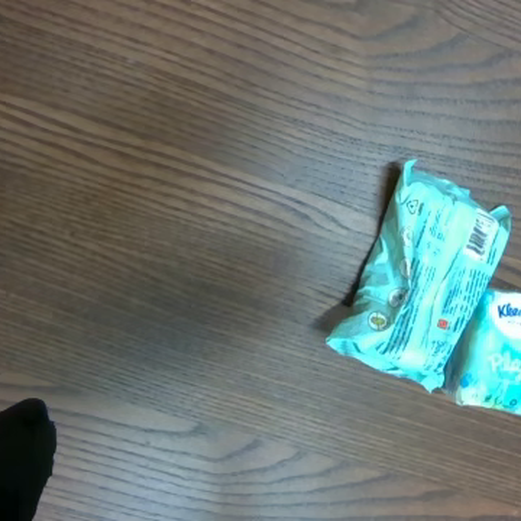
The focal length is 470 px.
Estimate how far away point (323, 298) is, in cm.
30.1
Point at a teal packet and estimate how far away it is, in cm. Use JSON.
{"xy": [436, 252], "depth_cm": 27.4}
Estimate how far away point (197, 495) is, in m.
0.313
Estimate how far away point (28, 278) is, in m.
0.284
